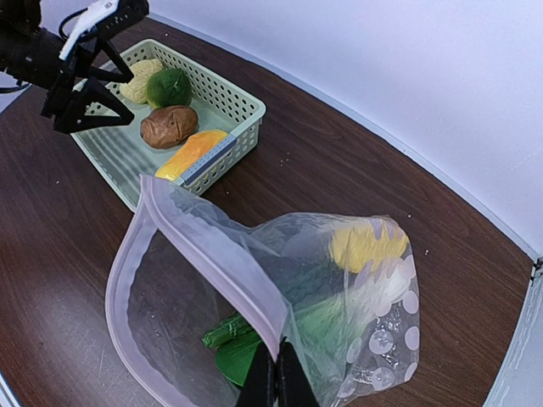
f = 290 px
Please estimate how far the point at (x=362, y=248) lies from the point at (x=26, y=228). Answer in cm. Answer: 49.9 centimetres
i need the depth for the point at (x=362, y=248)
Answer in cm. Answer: 29.6 centimetres
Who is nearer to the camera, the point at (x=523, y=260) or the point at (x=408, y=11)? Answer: the point at (x=408, y=11)
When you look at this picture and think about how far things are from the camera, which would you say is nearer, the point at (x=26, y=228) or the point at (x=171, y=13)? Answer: the point at (x=26, y=228)
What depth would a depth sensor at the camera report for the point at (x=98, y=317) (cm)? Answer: 30.3 centimetres
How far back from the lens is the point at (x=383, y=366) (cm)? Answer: 26.9 centimetres
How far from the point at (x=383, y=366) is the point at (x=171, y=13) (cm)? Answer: 82.9 centimetres
